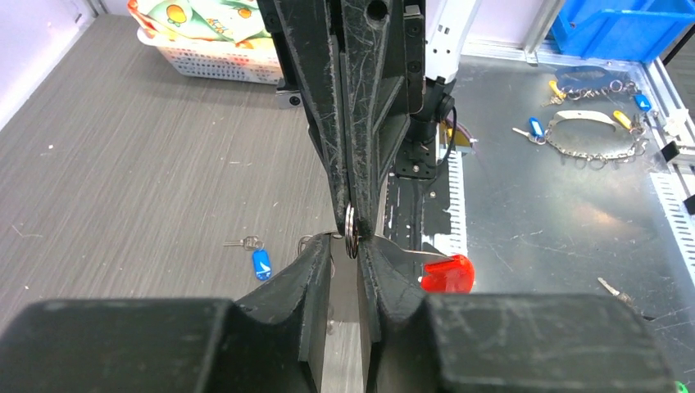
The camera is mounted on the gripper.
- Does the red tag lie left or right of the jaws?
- Right, no doubt.
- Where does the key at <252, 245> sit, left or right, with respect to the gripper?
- That's left.
